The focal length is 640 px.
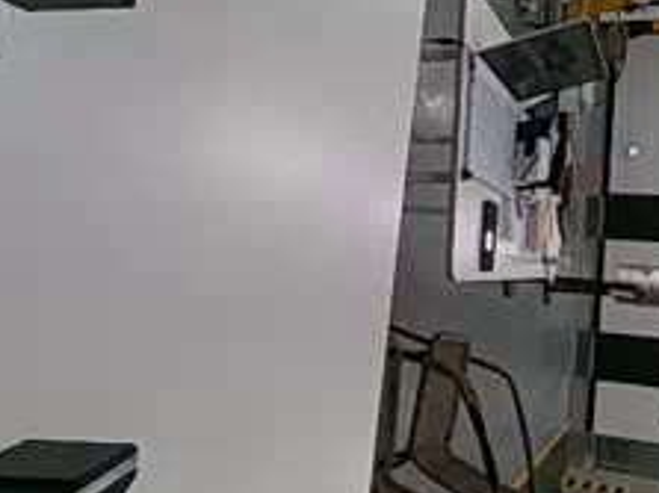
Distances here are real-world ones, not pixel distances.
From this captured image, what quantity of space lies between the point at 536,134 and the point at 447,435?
1.058 meters

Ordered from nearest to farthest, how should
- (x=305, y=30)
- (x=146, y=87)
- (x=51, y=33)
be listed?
(x=51, y=33)
(x=146, y=87)
(x=305, y=30)

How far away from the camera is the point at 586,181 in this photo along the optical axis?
6333mm

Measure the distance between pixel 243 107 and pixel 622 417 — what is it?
956.8cm

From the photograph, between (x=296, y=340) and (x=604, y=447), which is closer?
(x=296, y=340)

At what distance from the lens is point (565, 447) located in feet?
26.040

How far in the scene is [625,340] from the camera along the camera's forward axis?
27.835ft

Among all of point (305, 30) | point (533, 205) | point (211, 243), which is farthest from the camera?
point (533, 205)

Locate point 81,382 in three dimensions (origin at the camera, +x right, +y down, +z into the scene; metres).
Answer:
(-0.124, 0.069, 0.356)

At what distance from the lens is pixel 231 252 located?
1.497 feet

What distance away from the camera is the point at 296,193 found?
520mm

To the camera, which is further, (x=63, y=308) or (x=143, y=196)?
(x=143, y=196)

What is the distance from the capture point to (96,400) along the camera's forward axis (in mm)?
363

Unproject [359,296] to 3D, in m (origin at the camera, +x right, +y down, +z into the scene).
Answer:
(0.030, 0.048, 0.626)

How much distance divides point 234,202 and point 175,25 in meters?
0.120

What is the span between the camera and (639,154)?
813.0 centimetres

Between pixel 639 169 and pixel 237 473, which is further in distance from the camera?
pixel 639 169

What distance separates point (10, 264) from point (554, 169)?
1.441m

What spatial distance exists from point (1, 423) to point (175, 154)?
16.9 centimetres

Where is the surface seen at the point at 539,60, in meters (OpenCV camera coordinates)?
(0.442, -0.395, 1.292)

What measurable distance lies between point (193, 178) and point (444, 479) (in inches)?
66.92

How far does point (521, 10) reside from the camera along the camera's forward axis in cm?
429.9

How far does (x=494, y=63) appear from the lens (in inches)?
50.66
